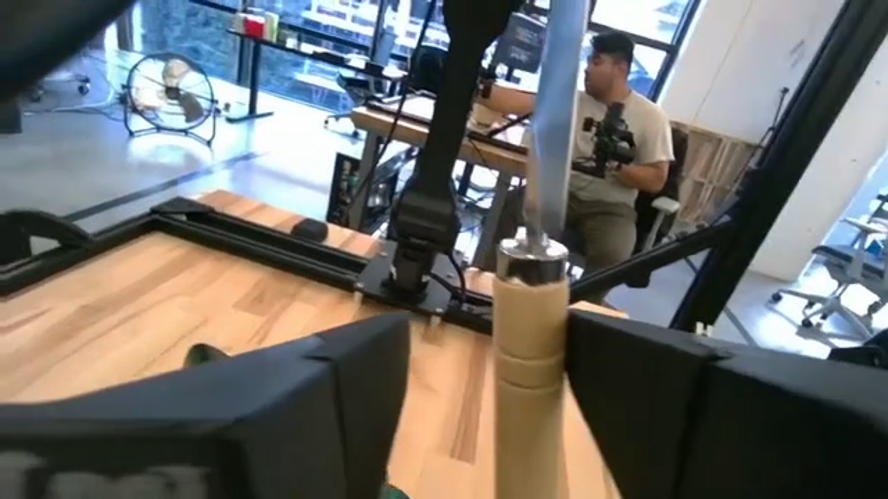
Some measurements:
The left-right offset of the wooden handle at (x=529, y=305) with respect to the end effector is 7 mm to the right.
